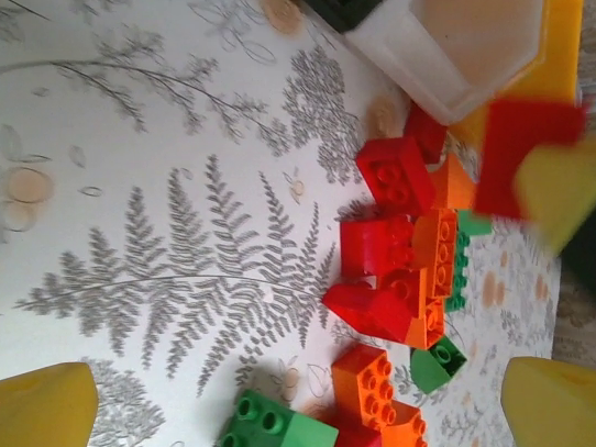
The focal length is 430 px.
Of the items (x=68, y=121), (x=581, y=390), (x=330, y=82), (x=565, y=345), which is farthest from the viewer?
(x=565, y=345)

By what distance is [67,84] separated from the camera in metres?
0.14

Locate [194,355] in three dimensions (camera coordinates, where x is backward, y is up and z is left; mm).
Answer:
(-179, -55, 44)

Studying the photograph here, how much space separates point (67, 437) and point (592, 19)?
2.748ft

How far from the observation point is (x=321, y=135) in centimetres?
23.5

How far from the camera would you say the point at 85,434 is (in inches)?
3.55

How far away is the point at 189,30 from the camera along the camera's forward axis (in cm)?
17.0

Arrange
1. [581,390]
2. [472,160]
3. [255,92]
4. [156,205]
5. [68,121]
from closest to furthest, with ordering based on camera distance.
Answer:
[581,390], [68,121], [156,205], [255,92], [472,160]

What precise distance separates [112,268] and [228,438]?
94 mm

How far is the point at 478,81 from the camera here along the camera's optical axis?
27.8 cm

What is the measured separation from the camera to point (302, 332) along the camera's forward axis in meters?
0.23

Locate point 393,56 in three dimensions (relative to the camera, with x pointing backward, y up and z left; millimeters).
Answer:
(-224, 88, -50)

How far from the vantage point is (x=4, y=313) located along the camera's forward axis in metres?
0.13

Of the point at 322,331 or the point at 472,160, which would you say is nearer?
the point at 322,331

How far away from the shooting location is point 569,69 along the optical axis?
1.171 feet

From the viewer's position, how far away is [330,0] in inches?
7.29

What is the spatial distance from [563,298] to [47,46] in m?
0.85

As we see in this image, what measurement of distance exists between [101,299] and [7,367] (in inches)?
1.32

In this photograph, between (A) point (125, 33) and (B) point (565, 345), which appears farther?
(B) point (565, 345)

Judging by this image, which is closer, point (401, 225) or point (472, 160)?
point (401, 225)

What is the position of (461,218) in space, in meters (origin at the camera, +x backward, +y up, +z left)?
(-0.346, 0.004, -0.131)

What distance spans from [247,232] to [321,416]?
0.12 meters

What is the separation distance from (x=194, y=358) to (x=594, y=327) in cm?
76.1
